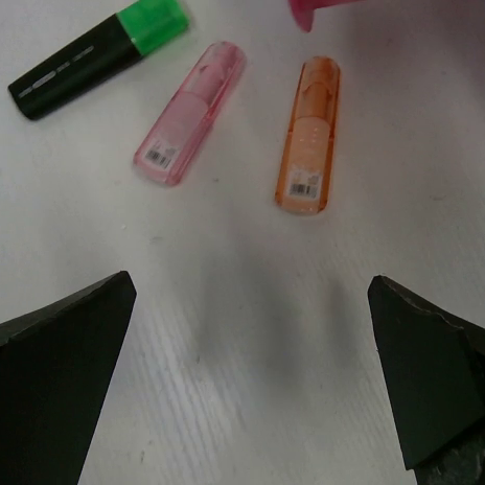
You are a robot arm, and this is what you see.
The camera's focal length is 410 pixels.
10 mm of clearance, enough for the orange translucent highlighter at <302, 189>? no
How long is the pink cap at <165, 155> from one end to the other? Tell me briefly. About 84 mm.
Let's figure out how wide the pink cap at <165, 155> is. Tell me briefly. 25 mm or so.
